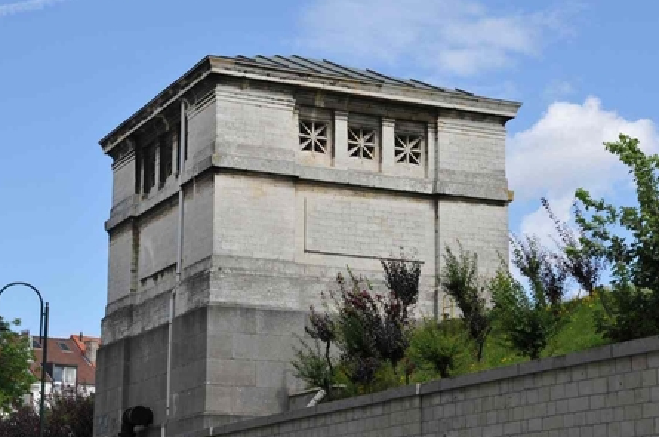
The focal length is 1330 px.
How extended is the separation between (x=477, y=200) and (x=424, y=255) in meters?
2.23

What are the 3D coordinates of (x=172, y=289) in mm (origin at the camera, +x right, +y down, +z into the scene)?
(-3952, 1791, 33663)

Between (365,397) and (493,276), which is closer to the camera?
(365,397)

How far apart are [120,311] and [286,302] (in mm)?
6597

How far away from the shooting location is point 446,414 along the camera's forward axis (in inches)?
841

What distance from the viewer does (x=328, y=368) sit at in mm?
30418

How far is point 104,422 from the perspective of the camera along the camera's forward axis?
36.7m

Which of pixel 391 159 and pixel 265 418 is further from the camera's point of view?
pixel 391 159

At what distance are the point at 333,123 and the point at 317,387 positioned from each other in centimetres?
730

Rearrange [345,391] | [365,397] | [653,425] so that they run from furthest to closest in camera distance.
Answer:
[345,391] → [365,397] → [653,425]

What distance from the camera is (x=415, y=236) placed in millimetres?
34257

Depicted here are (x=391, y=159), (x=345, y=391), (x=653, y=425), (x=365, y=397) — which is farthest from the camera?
(x=391, y=159)

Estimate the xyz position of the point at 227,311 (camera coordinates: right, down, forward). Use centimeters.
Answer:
(-240, 219, 3130)

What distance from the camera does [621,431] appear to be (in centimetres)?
1725

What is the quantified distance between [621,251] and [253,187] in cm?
1181

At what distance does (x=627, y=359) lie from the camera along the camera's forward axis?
17296mm

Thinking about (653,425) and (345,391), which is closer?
(653,425)

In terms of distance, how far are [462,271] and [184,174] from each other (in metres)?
7.74

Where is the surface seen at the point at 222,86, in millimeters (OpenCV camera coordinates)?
(-2591, -3206, 32494)

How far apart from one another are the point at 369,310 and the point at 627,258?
8197mm

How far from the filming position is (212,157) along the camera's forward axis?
32.1m

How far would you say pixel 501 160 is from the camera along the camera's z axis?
1408 inches

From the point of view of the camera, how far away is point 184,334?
32.2 m
